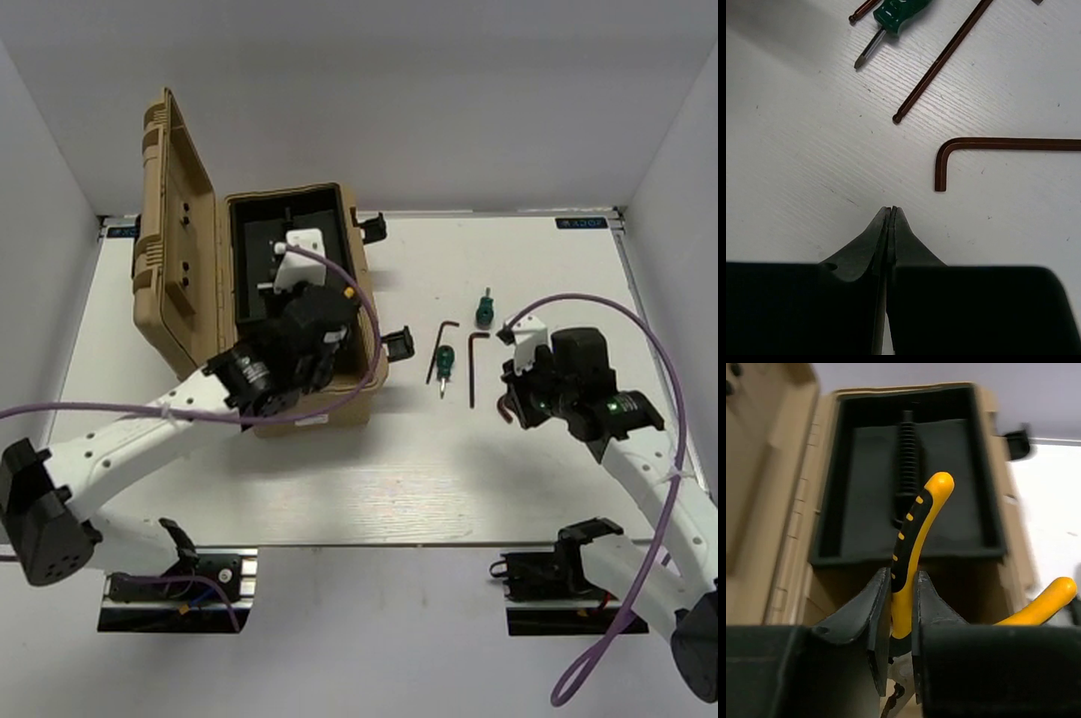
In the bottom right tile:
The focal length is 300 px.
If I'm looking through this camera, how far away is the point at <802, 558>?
Roughly 306 millimeters.
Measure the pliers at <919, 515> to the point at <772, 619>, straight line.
Best guess: 201 millimeters.
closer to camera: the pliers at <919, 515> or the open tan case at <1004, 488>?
The closer one is the pliers.
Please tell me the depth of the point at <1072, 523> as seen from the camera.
I'd say 501 millimeters.
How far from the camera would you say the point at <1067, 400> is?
About 551 millimeters.
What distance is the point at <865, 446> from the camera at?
It's about 447 millimeters away.
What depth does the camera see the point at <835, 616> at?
Close to 88 millimeters.
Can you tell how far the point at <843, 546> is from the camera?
The depth is 362 millimeters.
